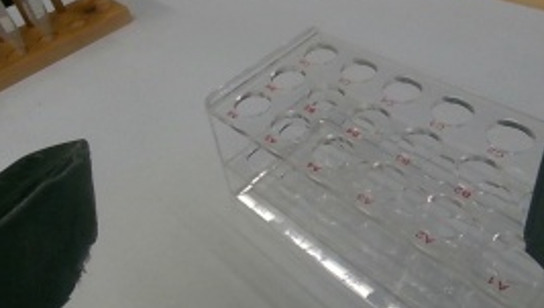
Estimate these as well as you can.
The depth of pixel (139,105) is thirteen inches.
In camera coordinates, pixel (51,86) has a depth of fourteen inches.
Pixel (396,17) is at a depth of fourteen inches.
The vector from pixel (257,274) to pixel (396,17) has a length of ten inches.
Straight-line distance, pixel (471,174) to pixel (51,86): thirteen inches.
